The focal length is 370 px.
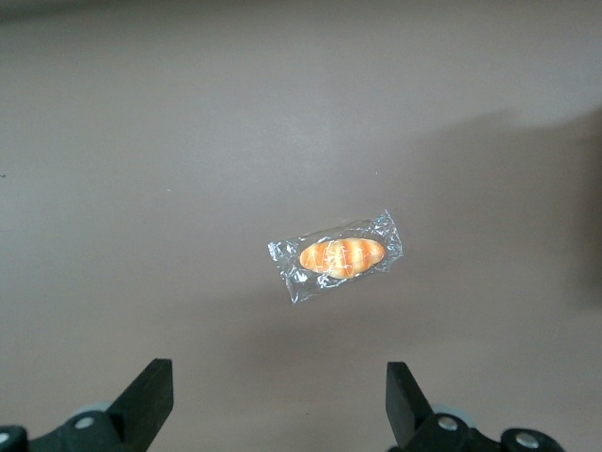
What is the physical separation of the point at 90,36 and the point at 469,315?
0.76 m

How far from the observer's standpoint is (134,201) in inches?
23.26

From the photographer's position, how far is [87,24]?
0.56m

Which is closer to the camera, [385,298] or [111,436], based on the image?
[111,436]

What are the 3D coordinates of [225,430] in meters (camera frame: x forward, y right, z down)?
(0.637, -0.138, 0.350)

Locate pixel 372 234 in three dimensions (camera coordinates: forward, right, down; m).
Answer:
(0.601, 0.114, 0.006)

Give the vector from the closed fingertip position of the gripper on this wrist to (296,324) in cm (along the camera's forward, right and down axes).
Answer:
(45.3, 0.1, 10.5)

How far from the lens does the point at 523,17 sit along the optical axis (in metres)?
0.57

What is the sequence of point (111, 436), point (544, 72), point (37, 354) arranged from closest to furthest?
point (111, 436) < point (544, 72) < point (37, 354)

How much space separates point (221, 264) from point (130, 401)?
494 mm

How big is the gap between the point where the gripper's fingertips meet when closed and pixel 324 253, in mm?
438

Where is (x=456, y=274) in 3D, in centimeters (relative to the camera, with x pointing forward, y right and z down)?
(61.2, 25.7, 7.3)

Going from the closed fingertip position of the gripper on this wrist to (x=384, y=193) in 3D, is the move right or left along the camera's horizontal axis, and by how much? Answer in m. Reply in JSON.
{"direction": "right", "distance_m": 0.144}

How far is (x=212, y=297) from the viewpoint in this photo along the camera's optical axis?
60.9 centimetres

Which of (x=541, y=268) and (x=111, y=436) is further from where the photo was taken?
(x=541, y=268)

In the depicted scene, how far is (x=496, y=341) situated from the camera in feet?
2.05

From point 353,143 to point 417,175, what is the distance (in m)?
0.12

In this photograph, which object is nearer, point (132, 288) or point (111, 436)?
point (111, 436)

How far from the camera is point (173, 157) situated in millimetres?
584

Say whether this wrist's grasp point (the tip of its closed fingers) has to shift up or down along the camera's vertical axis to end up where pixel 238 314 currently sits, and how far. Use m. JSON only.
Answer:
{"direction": "down", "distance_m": 0.089}

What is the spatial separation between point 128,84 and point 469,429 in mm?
639

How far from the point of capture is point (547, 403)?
0.64m

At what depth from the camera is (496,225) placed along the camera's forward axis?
604 millimetres

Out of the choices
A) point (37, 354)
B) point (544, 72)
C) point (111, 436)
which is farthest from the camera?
point (37, 354)

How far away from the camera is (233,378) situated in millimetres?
626

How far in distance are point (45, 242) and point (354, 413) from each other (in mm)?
595

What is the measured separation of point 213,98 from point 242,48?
90 millimetres
